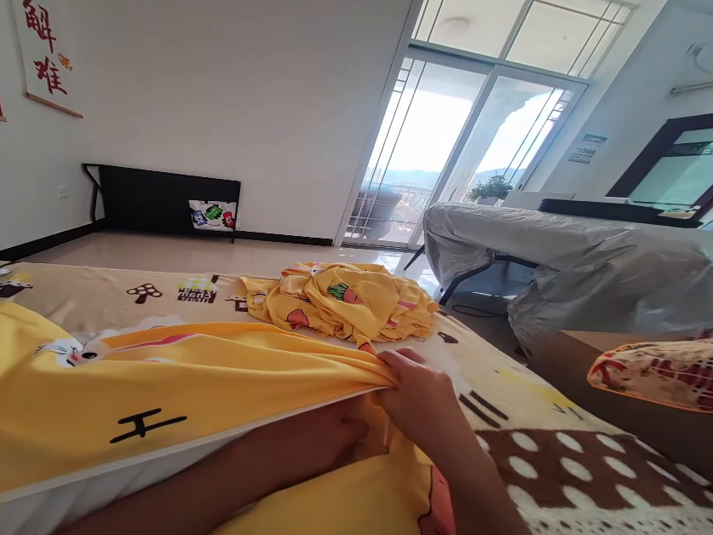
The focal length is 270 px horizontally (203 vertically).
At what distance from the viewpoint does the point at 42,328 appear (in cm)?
23.8

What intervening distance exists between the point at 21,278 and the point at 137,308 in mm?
365

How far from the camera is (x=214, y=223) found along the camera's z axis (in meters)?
2.081

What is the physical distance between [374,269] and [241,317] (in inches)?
19.52

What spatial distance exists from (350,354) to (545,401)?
45.8cm

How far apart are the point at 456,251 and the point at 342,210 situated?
1.221 metres

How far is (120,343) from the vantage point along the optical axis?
28.6 centimetres

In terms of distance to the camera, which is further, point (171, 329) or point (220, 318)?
point (220, 318)

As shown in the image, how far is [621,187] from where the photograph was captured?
4.037m

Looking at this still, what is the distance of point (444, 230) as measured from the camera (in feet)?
5.313

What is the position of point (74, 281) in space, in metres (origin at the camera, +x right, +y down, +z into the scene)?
(-0.754, 0.051, 0.535)

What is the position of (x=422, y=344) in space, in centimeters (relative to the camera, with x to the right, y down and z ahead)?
(13.8, 23.3, 67.2)

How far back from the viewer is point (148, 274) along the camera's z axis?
68.8 cm

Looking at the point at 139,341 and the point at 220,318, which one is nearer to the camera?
the point at 139,341

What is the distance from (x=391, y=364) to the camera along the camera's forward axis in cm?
28.6

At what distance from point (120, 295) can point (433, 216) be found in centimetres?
154.4

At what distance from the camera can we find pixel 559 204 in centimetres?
138.4

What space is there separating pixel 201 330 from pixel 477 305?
2.115 m

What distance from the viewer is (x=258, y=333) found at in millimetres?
340

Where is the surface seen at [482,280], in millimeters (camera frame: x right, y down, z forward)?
(866, 128, 2310)
